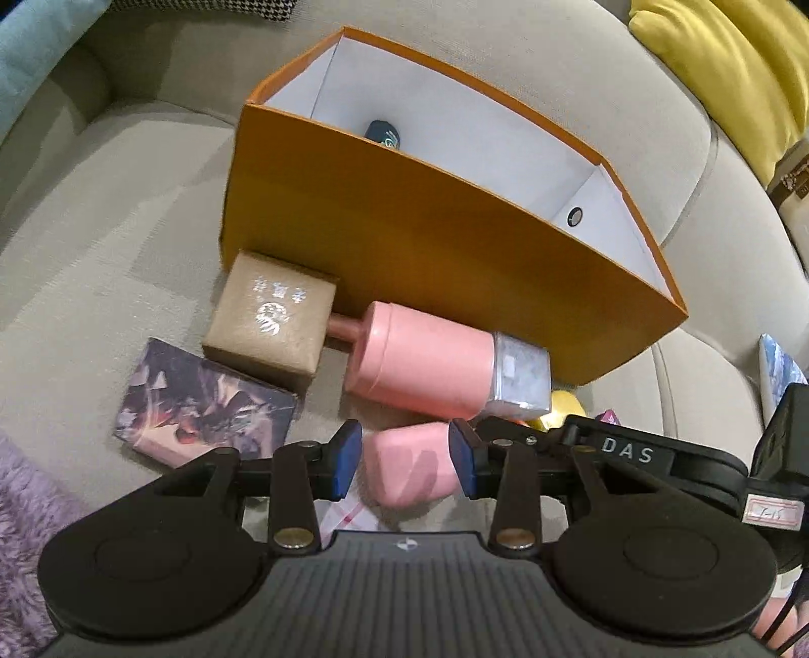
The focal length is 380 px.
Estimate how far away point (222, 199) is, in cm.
23.0
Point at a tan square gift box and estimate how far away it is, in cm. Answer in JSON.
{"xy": [270, 317], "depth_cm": 15.6}
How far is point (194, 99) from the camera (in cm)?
27.0
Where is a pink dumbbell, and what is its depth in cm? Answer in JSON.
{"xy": [419, 354], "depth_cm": 17.6}
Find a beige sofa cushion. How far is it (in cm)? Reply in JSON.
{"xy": [101, 243], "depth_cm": 17.6}
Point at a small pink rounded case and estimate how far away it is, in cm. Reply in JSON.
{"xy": [404, 467], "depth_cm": 16.2}
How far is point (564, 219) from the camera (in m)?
0.355
